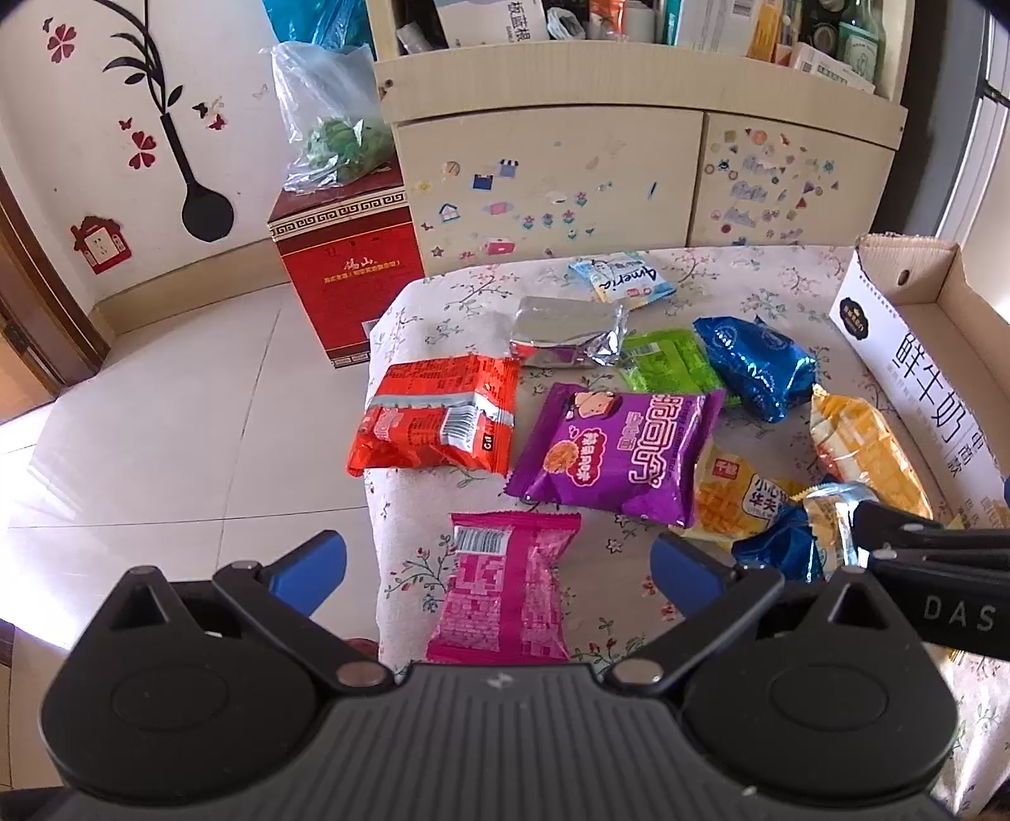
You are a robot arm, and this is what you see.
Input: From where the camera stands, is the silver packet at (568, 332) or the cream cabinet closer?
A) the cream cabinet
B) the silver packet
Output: B
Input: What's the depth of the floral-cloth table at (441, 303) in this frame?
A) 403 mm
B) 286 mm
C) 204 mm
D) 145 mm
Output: A
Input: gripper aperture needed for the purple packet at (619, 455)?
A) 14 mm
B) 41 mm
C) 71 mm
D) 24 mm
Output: C
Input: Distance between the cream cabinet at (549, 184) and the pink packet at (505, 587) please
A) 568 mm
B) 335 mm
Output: B
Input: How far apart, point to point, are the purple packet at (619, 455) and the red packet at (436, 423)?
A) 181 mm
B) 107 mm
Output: B
